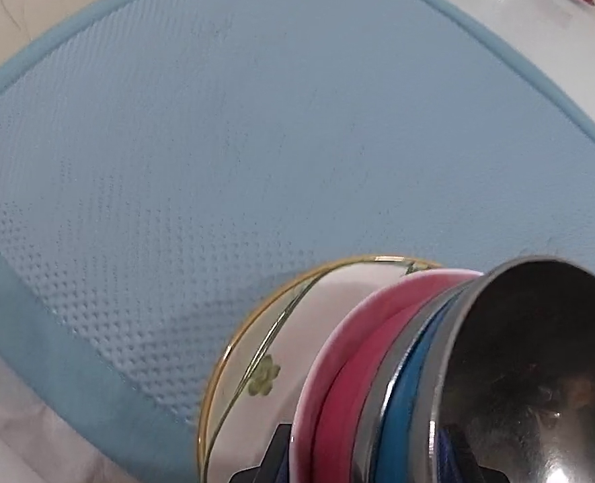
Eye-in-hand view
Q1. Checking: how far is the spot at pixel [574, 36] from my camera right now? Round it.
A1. 47cm.

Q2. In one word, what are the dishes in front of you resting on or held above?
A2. Mat

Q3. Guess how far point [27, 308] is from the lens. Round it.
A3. 17cm.

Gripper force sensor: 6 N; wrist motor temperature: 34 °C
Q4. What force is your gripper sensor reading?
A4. 6 N

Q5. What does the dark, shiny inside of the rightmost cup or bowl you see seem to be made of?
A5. It seems to be made of metal, probably stainless steel.

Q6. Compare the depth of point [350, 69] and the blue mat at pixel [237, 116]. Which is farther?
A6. Point [350, 69].

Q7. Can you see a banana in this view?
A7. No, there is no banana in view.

